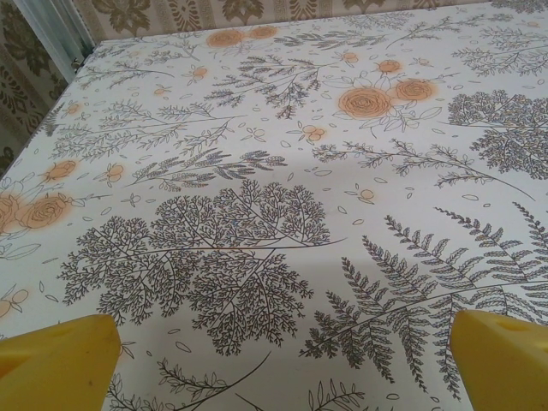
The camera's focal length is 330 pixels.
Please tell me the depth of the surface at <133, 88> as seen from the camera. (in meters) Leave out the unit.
0.310
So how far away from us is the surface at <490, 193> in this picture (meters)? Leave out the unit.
0.194
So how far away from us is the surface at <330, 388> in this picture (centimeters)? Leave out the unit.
14.1
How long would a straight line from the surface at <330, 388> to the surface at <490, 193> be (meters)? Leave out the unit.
0.143
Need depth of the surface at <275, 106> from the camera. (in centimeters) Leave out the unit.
26.8
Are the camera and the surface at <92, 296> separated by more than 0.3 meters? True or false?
false
